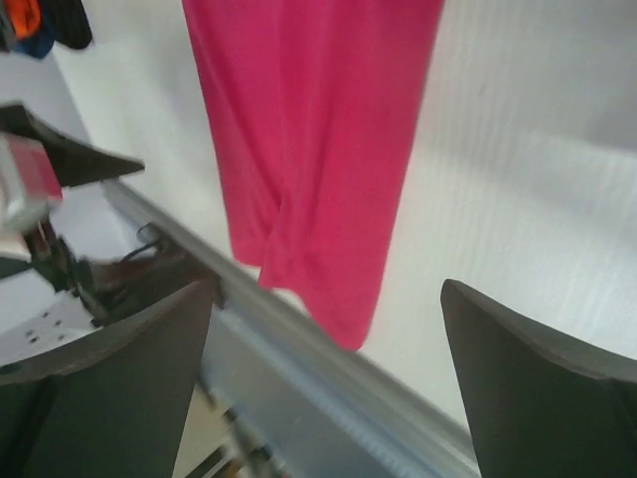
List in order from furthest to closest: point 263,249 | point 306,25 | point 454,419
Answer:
point 263,249 > point 454,419 > point 306,25

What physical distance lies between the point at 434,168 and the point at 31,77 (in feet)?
2.342

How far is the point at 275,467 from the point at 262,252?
0.727 metres

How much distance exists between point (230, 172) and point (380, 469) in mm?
410

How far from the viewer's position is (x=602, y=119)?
0.510ft

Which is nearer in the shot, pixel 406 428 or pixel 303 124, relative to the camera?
pixel 303 124

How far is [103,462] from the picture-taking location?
0.253ft

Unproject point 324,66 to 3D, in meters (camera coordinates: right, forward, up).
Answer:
(0.004, 0.243, 0.101)

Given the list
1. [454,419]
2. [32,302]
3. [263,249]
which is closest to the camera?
[454,419]

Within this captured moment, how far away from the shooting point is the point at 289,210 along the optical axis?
0.345m

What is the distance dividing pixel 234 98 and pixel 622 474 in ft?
1.072

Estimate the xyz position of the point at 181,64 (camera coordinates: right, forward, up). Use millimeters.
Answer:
(-128, 394, 164)

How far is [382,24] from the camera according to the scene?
0.669 feet

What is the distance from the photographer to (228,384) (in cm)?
87.0

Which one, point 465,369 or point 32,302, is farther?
point 32,302

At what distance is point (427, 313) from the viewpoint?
0.999 feet

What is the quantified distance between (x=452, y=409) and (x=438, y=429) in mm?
45

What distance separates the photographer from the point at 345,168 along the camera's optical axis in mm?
278

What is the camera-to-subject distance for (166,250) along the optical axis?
625 mm

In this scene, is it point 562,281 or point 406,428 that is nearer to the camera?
point 562,281

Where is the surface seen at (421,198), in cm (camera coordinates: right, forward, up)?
(6.2, 25.1, 2.5)

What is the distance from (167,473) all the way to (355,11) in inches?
8.34

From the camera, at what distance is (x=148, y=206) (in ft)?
2.219
